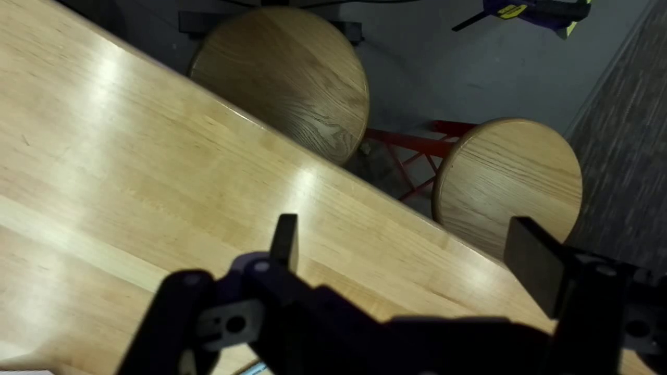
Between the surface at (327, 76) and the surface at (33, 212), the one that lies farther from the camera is the surface at (327, 76).
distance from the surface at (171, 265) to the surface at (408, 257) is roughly 9.9 inches
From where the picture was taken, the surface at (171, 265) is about 15.3 inches away.
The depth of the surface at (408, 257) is 16.7 inches.
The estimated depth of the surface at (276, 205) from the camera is 15.5 inches.
